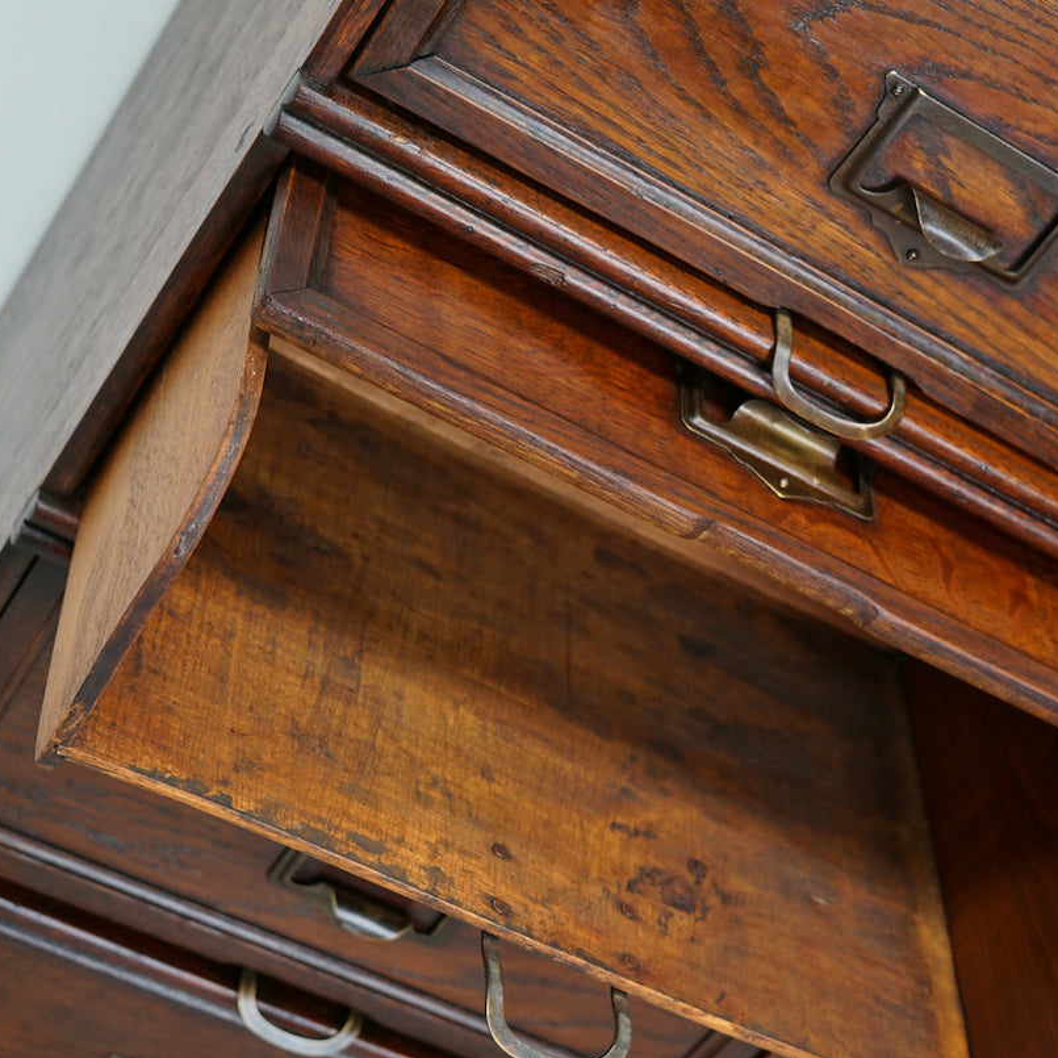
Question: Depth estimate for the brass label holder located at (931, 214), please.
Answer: 32.9 in

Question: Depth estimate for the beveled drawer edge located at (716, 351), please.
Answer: 33.2 in

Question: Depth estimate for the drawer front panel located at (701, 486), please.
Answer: 32.5 in

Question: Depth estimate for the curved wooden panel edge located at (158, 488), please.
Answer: 31.2 in

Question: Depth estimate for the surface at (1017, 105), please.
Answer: 32.1 in

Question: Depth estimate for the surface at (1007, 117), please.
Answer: 32.2 in

